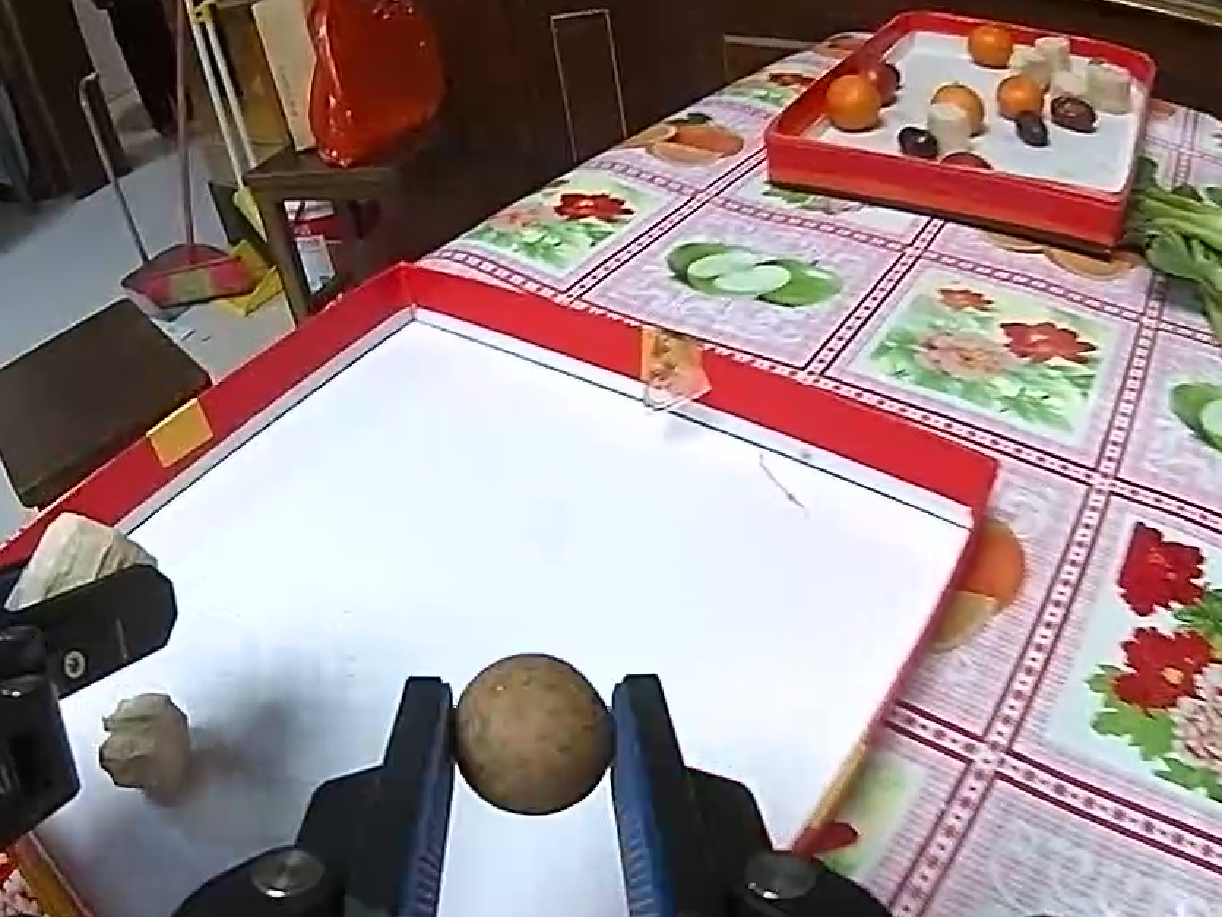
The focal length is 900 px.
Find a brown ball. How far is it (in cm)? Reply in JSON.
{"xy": [531, 731], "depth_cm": 10.6}
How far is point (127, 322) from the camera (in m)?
0.969
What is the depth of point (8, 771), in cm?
10.5
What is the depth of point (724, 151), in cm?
43.7
